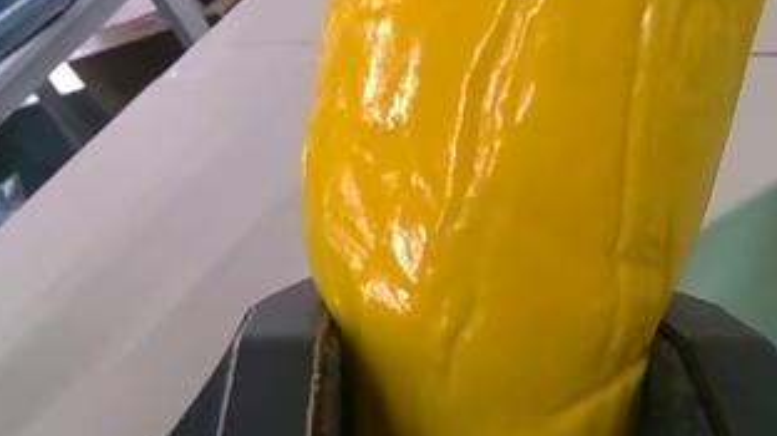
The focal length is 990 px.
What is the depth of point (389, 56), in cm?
7.3
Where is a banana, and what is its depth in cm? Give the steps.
Position in the image: (541, 285)
Edge pixels: (304, 207), (683, 261)
Span in pixels = √((683 - 304)² + (261 - 207)²) = 383 px
True span ≈ 2.9 cm
Depth = focal length × true span / span in pixels = 990 × 2.9 / 383 = 7.5 cm
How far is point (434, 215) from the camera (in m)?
0.070
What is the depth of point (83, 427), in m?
0.391
